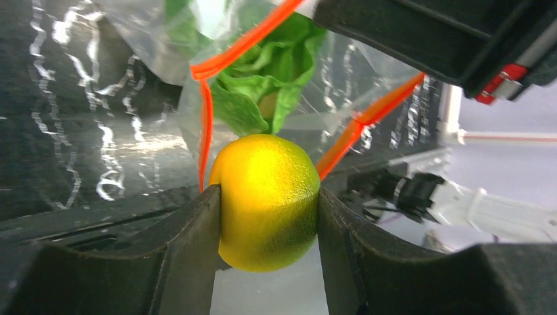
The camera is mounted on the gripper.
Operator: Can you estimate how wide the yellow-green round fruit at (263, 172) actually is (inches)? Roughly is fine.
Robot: 2 inches.
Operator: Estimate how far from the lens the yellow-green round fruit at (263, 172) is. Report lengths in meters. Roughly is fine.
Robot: 0.13 meters.
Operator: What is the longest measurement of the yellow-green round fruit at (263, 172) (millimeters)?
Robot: 66 millimeters.
